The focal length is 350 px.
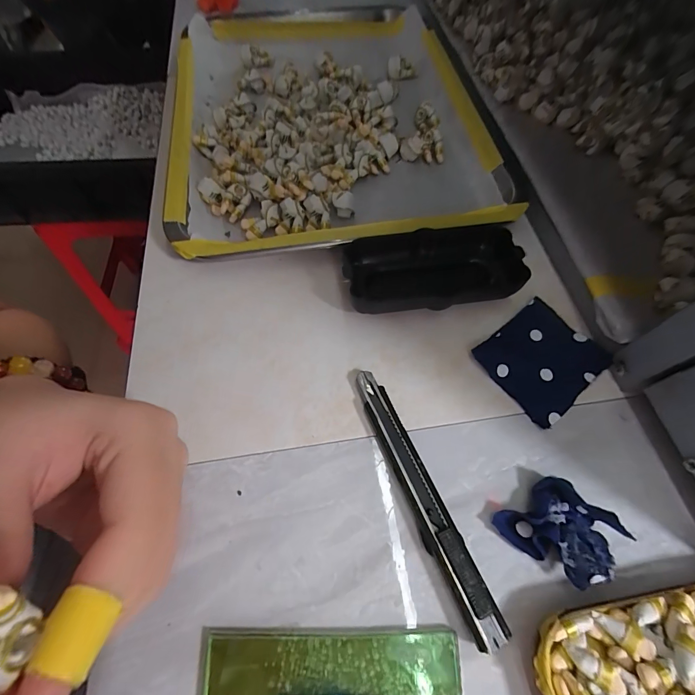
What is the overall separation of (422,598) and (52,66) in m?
1.160

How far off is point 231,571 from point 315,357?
0.387 feet

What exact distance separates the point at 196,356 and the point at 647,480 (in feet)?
0.855

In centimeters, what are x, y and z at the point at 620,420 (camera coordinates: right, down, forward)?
(15.5, 4.1, 20.3)

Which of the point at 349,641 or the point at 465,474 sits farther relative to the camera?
the point at 465,474

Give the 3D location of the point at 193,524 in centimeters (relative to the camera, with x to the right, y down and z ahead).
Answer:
(-7.6, 8.7, 17.2)

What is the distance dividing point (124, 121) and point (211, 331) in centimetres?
75.7

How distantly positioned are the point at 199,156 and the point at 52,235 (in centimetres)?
63.8

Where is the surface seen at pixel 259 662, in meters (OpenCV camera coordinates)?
(-0.037, 0.131, 0.145)

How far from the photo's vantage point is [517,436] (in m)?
0.197

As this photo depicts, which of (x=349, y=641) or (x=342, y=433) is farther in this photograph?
(x=342, y=433)

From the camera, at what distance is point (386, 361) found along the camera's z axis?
0.216 meters

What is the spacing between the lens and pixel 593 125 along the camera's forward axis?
28.1 cm

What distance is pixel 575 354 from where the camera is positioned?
0.720ft

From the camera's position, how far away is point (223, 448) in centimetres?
18.9

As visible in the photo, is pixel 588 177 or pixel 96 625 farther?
pixel 588 177

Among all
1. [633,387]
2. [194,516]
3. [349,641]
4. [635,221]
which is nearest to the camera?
[349,641]

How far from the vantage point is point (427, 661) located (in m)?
0.147

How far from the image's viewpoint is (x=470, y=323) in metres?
0.225

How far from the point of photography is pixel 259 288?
242 mm

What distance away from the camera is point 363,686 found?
14.3cm

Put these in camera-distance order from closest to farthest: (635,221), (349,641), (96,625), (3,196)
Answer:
(96,625), (349,641), (635,221), (3,196)

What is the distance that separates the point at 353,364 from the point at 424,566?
11.0 centimetres
